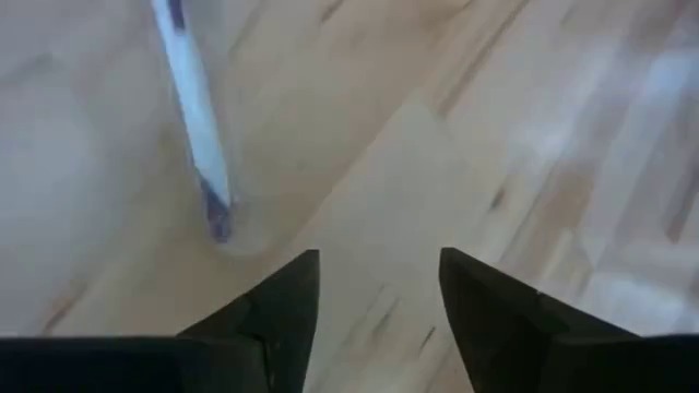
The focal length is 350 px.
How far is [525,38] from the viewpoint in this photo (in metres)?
0.191

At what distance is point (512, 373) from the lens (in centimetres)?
6.9

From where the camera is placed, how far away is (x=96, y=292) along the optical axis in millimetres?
104

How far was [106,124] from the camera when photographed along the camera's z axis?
103 mm

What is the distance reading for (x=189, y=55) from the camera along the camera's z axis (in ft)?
0.371

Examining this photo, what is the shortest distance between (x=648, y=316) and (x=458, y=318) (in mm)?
277

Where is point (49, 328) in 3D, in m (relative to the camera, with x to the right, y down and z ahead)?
(-0.085, 0.036, 0.099)

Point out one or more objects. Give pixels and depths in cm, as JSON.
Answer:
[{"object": "toothbrush", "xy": [196, 120], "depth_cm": 11.5}]

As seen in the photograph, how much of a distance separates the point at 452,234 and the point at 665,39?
10.02 inches

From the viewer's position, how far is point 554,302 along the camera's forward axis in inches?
2.77

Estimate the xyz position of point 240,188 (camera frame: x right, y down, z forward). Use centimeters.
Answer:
(-3.8, -0.4, 12.3)

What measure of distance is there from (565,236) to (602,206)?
45mm

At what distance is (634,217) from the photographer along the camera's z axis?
255 mm

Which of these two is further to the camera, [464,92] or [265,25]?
[464,92]

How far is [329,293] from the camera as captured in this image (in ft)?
0.461

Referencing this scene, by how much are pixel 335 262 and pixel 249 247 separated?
1.38 inches

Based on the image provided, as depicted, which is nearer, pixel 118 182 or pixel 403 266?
pixel 118 182
